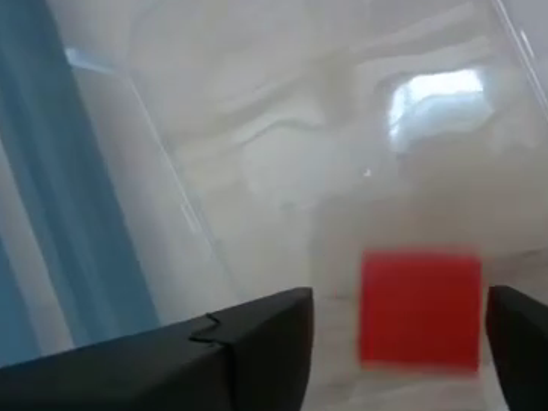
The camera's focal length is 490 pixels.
Depth check: which is nearer the camera, the spot at <509, 172> or the spot at <40, 167>?
the spot at <509, 172>
What's the distance to the spot at <64, 167> from the camera position? Round it.
18cm
I'm wondering how far the spot at <40, 167> is from the spot at <354, 5>. Round it.
12cm
In this picture, how far from the camera is the spot at <330, 304>? Round it.
16cm
10cm — is the spot at <266, 46> closer than that to the camera? True or false?
false
How far does the camera sit from the spot at <354, 5>? Round it.
16cm
